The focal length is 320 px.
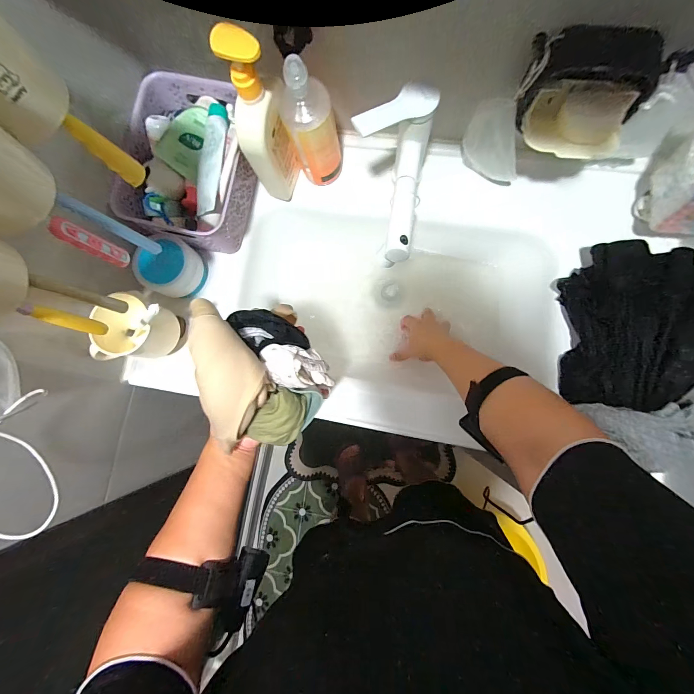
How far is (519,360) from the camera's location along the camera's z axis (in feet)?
1.77

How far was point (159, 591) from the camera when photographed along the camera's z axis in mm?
285

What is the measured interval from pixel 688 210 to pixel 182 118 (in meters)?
0.69

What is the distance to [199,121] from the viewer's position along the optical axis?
0.48m

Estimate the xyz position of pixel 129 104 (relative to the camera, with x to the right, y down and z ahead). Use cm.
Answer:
(-31.8, -35.5, 46.2)

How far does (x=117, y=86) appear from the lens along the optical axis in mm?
442

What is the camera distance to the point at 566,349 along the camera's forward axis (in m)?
0.48

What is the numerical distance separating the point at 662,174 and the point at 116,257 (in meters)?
0.69

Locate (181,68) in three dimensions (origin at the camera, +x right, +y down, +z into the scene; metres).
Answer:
(-0.260, -0.437, 0.494)

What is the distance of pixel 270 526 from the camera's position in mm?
1282

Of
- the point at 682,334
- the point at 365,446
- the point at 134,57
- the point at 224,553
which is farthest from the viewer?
the point at 365,446

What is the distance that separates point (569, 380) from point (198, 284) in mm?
595

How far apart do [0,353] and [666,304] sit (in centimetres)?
75.2

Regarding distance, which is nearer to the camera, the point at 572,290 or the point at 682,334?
the point at 682,334

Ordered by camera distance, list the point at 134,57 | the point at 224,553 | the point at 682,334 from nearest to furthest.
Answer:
1. the point at 224,553
2. the point at 682,334
3. the point at 134,57

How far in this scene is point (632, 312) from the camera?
39.8 centimetres

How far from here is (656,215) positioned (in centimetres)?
43.1

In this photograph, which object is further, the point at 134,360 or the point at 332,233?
the point at 332,233

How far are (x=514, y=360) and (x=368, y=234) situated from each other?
350 millimetres

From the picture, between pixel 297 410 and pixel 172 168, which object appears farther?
pixel 172 168

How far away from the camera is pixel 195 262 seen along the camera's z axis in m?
0.51

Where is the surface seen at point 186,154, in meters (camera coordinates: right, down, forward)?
(-0.241, -0.289, 0.474)

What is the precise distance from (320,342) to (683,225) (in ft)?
1.83
